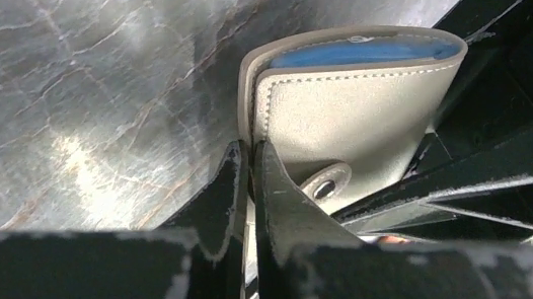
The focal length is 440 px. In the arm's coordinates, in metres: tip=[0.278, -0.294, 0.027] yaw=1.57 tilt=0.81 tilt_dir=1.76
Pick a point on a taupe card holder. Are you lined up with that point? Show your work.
Taupe card holder: pixel (338, 104)
Spot straight below the gripper: (210, 117)
Gap right in the picture ≈ 0.023 m
Gap up in the picture ≈ 0.016 m
Picture right, in the arm's axes = (cos(yaw), sin(yaw)) = (cos(1.57), sin(1.57)) = (0.001, 1.000)
Picture up, in the arm's axes = (-sin(yaw), cos(yaw)) = (-1.000, 0.001)
Move = gap right × picture right + gap up × picture up = 0.023 × (0.001, 1.000) + 0.016 × (-1.000, 0.001) = (-0.016, 0.023) m
Target = tip + move = (0.278, -0.294) + (-0.016, 0.023) = (0.262, -0.271) m
Distance to move = √((-0.016)² + 0.023²) = 0.028 m
Lined up (within 0.02 m)? 0.028 ≥ 0.02, so no
